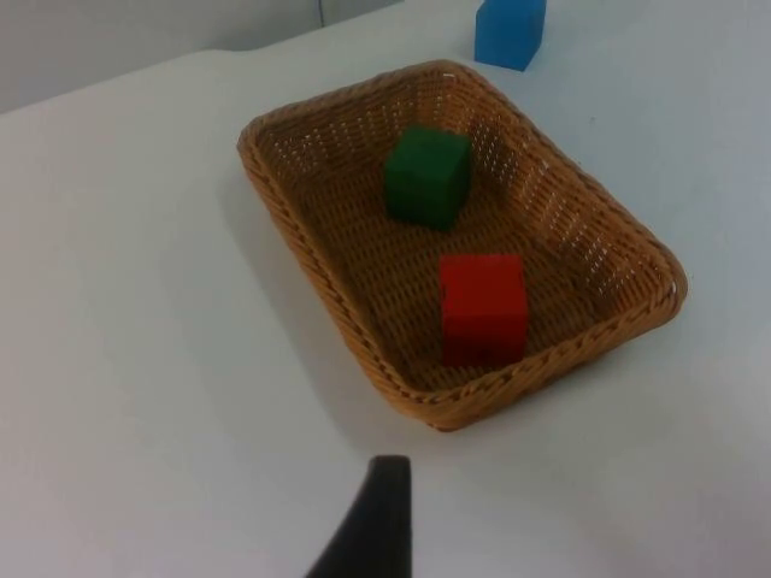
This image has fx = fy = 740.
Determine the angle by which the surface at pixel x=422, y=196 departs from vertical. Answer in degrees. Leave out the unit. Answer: 1
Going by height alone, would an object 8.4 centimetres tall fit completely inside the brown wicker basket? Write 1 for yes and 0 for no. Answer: 0
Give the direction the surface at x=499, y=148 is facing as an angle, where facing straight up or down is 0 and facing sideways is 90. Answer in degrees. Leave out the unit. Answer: 72
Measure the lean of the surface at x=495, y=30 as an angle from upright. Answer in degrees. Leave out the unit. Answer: 0
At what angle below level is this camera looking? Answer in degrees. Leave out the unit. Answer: 49
